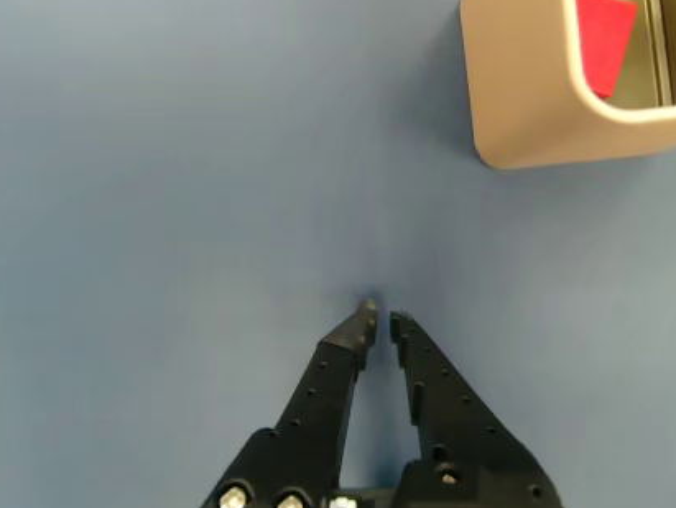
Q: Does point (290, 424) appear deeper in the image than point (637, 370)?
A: Nope.
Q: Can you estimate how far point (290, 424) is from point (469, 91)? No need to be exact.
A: Approximately 141 mm.
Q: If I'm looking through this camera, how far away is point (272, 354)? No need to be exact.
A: It's about 172 mm away.
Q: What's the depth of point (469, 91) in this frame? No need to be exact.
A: Approximately 161 mm.
